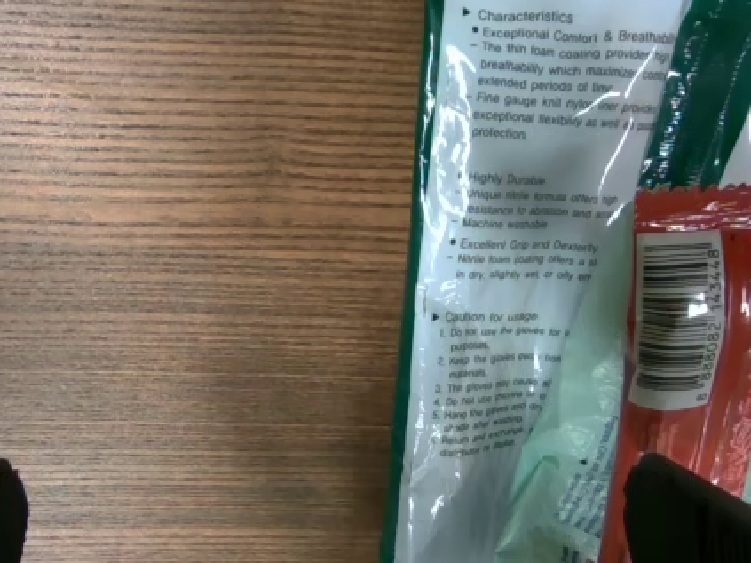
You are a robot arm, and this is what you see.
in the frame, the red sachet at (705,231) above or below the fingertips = above
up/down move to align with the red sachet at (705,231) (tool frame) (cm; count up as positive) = 3.8
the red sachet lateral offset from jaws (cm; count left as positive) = -6.5
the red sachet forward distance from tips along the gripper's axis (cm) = 2.1
